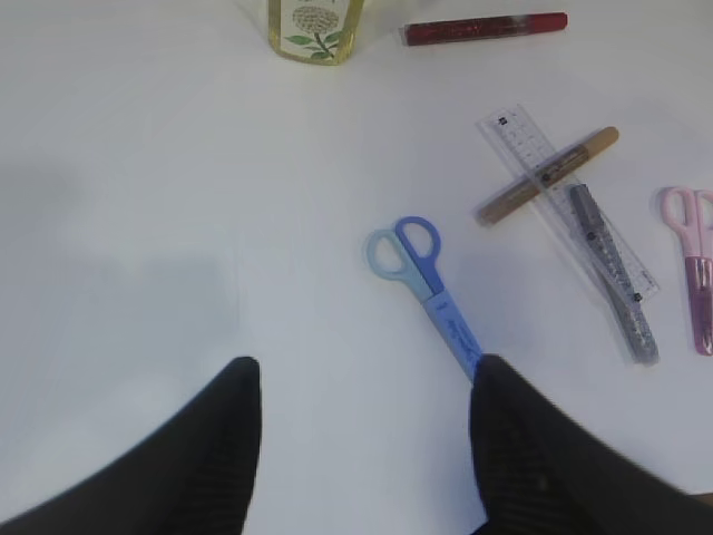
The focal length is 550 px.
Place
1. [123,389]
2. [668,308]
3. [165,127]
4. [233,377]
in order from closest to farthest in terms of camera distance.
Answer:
[233,377] → [123,389] → [165,127] → [668,308]

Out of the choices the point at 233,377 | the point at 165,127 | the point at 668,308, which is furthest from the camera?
the point at 668,308

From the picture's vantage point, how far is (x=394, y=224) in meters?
0.367

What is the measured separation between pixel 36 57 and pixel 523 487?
388mm

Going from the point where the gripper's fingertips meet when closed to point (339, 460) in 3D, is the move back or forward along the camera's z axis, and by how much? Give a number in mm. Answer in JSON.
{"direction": "forward", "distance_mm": 202}

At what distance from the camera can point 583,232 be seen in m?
0.385

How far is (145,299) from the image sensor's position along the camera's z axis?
32.7 cm

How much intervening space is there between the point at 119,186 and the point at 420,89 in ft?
0.707

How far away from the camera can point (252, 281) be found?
1.118 ft

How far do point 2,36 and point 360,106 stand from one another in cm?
23.5

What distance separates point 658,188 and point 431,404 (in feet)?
0.782

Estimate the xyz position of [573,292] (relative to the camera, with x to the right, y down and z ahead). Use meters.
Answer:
(0.148, 0.030, 0.378)

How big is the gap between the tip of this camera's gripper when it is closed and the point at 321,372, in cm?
21.9

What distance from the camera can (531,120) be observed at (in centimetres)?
40.8

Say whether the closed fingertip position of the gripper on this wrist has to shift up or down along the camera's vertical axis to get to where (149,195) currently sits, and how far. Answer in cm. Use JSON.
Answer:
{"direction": "up", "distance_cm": 6.5}

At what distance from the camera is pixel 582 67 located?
16.91 inches

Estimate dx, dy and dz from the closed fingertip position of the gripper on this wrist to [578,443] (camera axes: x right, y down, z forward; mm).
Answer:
(31, -3, -37)

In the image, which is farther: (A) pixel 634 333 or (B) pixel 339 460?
(A) pixel 634 333

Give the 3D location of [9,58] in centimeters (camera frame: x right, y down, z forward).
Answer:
(-22.1, -12.1, 35.1)

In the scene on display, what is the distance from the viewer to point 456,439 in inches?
13.31

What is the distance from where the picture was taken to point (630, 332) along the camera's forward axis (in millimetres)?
373

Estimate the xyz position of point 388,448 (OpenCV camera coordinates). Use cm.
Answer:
(1.9, 11.9, 32.9)

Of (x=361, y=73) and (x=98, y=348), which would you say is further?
(x=361, y=73)

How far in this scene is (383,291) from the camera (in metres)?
0.354

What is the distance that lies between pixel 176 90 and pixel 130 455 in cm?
32.7

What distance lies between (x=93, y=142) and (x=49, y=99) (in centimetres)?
3.9
